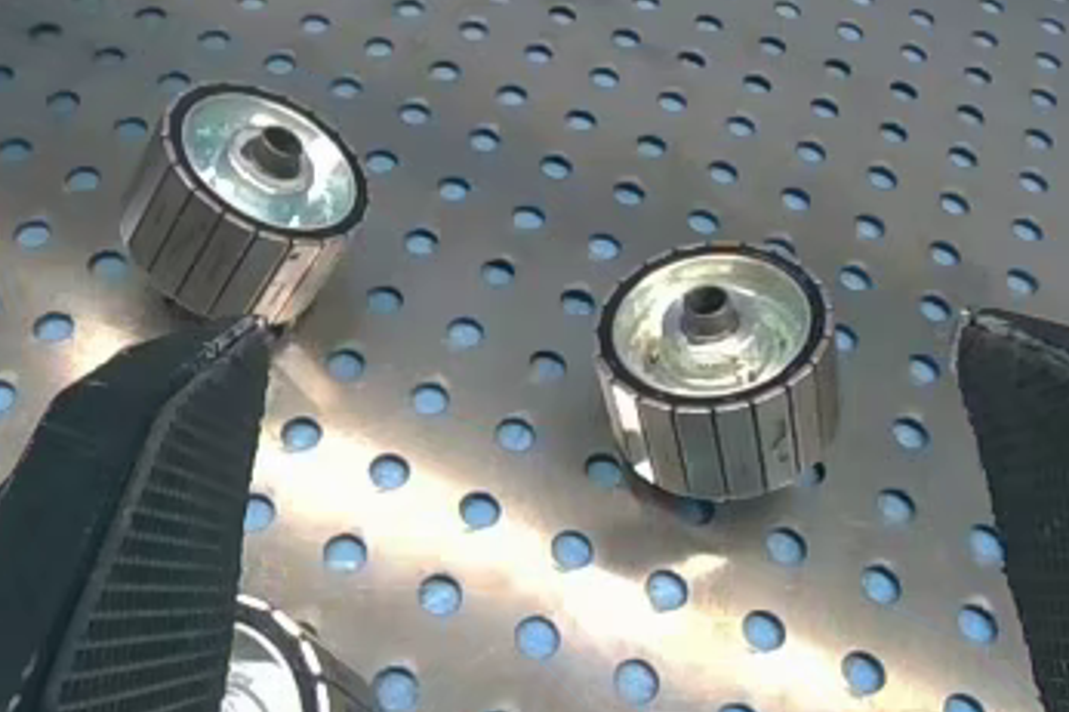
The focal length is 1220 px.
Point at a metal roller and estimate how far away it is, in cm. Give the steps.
Location: (719, 356)
Edges: (717, 245), (717, 497)
Apparent size = 497 - 245 = 252 px
Physical size ~ 4.3 cm
Distance from the camera = focal length * physical size / apparent size = 1220 * 4.3 / 252 = 20.8 cm
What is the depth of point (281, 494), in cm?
19.7
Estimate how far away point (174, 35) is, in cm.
27.0
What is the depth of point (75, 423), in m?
0.08
